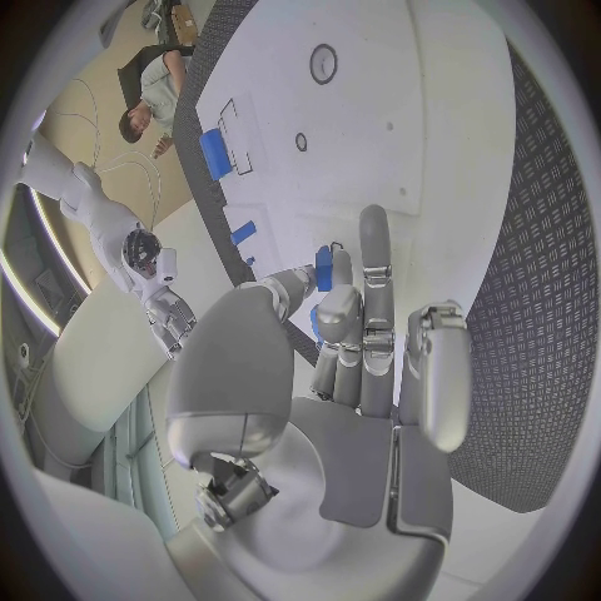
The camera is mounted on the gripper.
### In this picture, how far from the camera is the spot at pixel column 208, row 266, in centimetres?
That's 142 centimetres.

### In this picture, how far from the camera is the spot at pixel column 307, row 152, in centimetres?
That's 11 centimetres.

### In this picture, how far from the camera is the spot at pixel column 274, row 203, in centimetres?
That's 18 centimetres.

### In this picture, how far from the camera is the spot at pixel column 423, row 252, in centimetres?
That's 9 centimetres.

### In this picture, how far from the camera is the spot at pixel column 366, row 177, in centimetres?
That's 9 centimetres.

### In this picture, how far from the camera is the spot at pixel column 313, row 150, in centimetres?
That's 10 centimetres.

